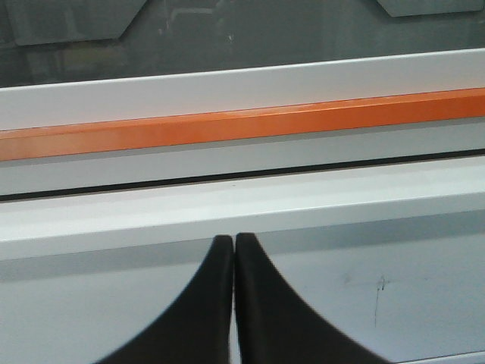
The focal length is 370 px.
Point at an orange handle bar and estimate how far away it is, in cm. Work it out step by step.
Position in the image: (242, 125)
Edges: (241, 109), (243, 138)
Size in the image = √((243 − 241)² + (138 − 109)²) = 29 px
True size ≈ 2.8 cm
Distance = focal length × true size / size in the image = 370 × 2.8 / 29 = 35.7 cm
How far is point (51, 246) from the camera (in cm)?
31.6
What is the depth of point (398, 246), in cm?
35.3
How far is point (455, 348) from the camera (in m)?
0.398
